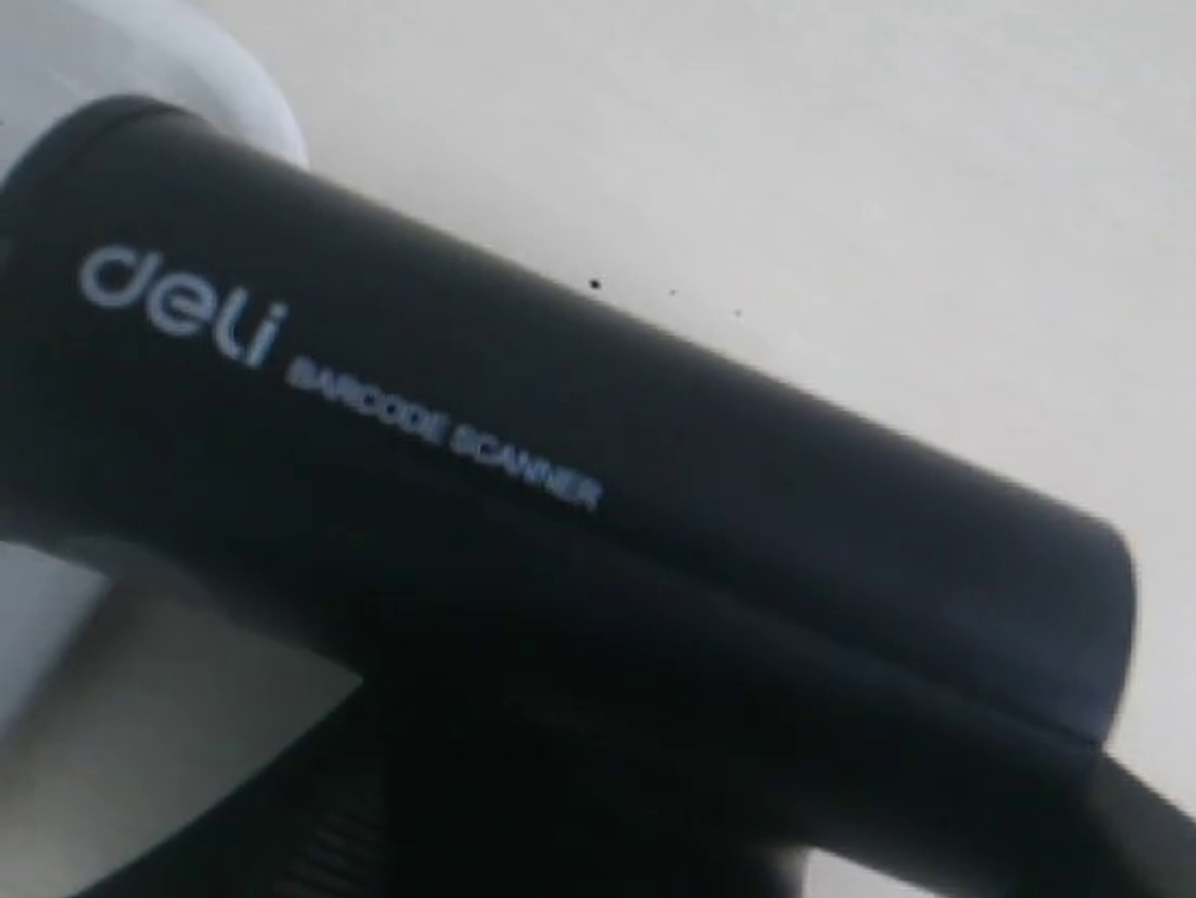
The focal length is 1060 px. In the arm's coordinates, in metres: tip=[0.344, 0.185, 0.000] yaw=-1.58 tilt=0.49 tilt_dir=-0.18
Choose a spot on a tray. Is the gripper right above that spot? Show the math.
Tray: at (193, 46)
Going straight down, the gripper lands at: (703, 755)
Offset right in the picture ~ -0.067 m
Offset up in the picture ~ 0.088 m
Picture right, in the arm's axes = (cos(yaw), sin(yaw)) = (cos(-1.58), sin(-1.58)) = (-0.009, -1.000)
Picture up, in the arm's axes = (-sin(yaw), cos(yaw)) = (1.000, -0.009)
Move = offset right * picture right + offset up * picture up = -0.067 * (-0.009, -1.000) + 0.088 * (1.000, -0.009) = (0.089, 0.066) m
Goal = tip + move = (0.344, 0.185) + (0.089, 0.066) = (0.433, 0.251) m
Distance to move = sqrt(0.089**2 + 0.066**2) = 0.111 m
Lined up (within 0.02 m)? 0.111 >= 0.02, so no
